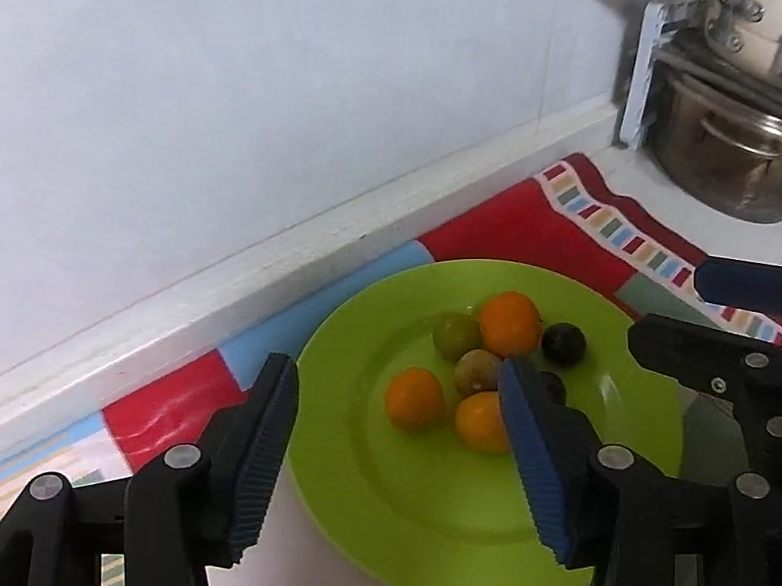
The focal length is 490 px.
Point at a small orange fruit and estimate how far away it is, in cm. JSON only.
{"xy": [414, 395], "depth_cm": 23.8}
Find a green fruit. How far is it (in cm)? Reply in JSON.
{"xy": [454, 334], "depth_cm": 27.1}
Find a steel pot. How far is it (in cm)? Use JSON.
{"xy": [727, 152], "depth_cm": 36.1}
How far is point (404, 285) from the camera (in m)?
0.311
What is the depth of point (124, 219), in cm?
21.8
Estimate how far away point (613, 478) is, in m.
0.070
